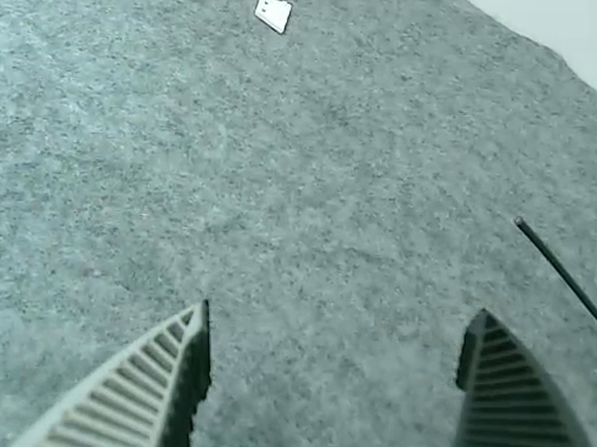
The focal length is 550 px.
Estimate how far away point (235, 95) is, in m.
0.242
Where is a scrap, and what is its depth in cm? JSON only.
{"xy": [272, 15], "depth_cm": 27.5}
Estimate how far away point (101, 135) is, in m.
0.211
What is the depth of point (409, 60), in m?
0.285
